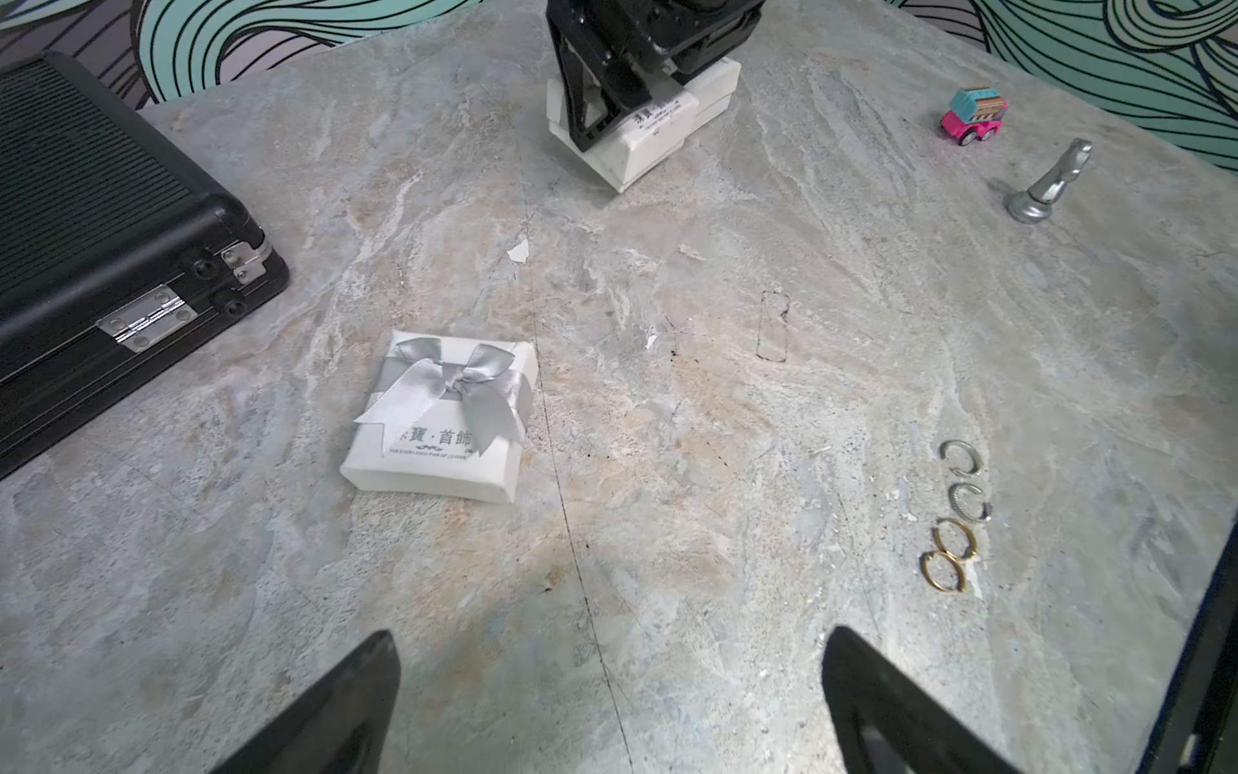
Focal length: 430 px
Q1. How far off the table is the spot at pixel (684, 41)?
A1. 12.0 cm

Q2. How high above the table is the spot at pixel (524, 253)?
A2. 0.0 cm

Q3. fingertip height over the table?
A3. 11.7 cm

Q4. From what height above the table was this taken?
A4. 22.5 cm

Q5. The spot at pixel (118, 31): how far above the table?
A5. 3.1 cm

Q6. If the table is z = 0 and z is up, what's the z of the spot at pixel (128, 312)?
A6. 4.2 cm

